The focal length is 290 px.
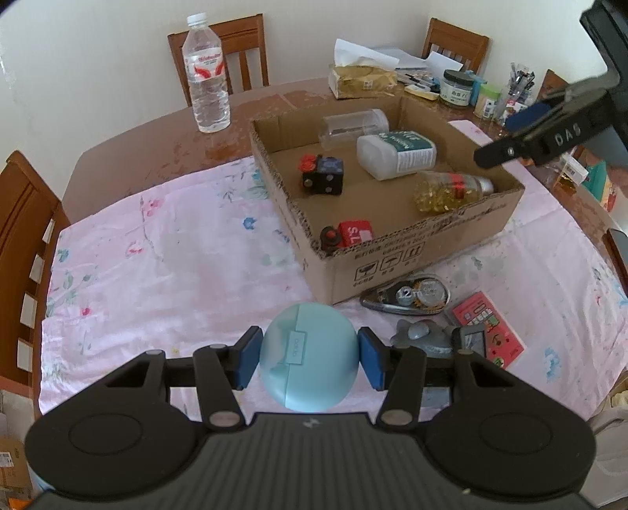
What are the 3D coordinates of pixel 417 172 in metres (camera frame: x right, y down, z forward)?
(0.132, -0.114, 0.332)

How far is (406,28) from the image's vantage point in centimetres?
110.3

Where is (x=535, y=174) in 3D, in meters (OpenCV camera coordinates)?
(0.389, -0.155, 0.378)

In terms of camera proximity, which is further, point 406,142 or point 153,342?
point 406,142

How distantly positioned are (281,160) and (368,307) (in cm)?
23.2

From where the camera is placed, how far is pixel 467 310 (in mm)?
241

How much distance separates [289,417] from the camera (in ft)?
0.198

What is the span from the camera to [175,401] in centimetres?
20.4

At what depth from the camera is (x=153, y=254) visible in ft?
0.967

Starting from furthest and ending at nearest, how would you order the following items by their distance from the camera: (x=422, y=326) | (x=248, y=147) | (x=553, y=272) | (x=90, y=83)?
(x=90, y=83)
(x=248, y=147)
(x=553, y=272)
(x=422, y=326)

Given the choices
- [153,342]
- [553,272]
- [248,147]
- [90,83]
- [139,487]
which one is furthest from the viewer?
[90,83]

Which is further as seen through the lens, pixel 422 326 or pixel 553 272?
pixel 553 272

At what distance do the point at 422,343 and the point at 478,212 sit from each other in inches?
5.27

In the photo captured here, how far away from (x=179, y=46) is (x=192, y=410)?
1.181 metres

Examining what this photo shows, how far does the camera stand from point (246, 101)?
533 mm

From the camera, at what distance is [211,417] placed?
0.060m

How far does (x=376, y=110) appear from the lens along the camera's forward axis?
1.174 feet

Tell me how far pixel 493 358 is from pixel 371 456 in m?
0.228

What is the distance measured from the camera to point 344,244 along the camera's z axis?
250 millimetres

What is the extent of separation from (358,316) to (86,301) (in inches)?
11.66

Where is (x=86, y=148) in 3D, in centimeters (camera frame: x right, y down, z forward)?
(-98.8, -51.0, 92.9)

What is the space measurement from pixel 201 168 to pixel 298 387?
368 mm

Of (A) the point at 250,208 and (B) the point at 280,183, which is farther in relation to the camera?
(A) the point at 250,208
